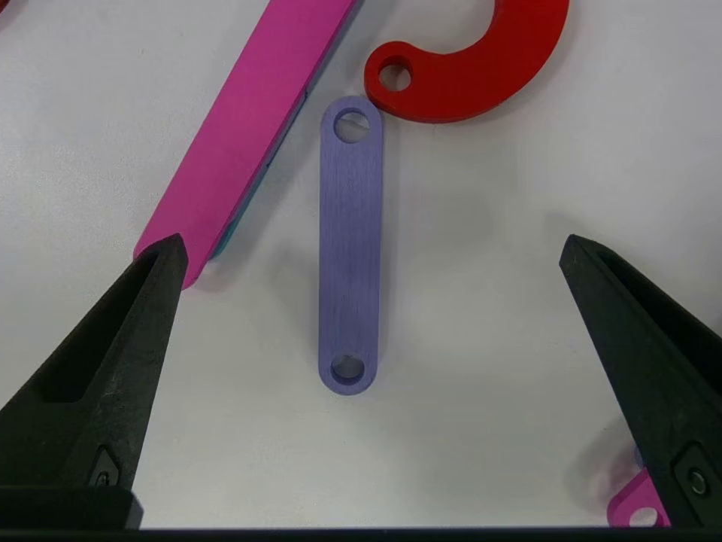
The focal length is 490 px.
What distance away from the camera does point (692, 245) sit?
150mm

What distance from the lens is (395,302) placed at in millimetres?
151

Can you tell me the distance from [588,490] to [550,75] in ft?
0.423

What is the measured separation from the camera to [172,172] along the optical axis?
14.7 cm

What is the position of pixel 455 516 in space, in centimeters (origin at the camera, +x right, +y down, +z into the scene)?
(3.0, 7.9, 15.9)

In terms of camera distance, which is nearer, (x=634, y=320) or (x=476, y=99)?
(x=634, y=320)

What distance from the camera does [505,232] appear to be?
14.9 cm

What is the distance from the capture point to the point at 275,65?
133 millimetres

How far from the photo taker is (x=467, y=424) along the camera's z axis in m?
0.155

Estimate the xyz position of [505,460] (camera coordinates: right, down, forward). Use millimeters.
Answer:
(46, 60, 157)

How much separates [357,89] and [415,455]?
0.378 feet

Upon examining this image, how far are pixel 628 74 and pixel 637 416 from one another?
101mm

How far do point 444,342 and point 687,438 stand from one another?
7.6cm

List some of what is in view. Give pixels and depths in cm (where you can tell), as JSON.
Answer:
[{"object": "purple strip", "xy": [348, 248], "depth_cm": 14.6}, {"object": "pink strip", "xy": [252, 128], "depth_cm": 13.5}, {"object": "red half-ring", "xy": [477, 67]}]

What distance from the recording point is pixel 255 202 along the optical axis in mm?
148

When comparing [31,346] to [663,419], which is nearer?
[663,419]

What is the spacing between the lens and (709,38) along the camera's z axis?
0.470ft

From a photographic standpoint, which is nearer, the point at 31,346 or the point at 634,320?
the point at 634,320
